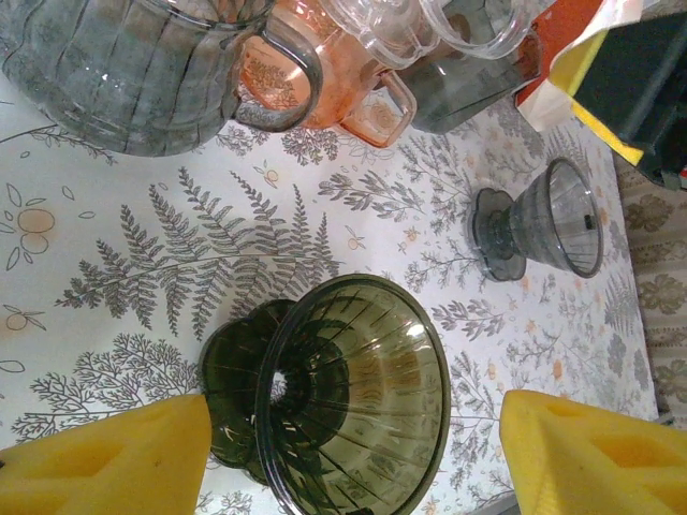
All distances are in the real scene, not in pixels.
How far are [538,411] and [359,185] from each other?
0.814 feet

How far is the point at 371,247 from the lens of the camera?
0.306 metres

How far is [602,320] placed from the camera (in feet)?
1.833

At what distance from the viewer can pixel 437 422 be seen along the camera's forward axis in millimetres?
201

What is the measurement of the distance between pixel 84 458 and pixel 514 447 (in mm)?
82

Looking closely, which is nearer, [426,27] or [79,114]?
[79,114]

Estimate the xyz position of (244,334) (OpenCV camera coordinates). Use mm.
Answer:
(-54, 40, 220)

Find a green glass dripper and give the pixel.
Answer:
(353, 398)

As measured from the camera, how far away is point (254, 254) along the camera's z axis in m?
0.245

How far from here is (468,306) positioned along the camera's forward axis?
371mm

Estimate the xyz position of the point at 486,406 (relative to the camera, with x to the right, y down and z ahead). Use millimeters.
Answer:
(122, 129, 362)

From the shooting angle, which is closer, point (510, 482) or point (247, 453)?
point (247, 453)

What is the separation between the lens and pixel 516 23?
0.576ft

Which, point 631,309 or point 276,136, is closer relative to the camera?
point 276,136

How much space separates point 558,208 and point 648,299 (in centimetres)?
46.1

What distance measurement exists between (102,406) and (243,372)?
0.210 feet

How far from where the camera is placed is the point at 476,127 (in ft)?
1.426

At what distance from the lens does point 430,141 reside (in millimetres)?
378
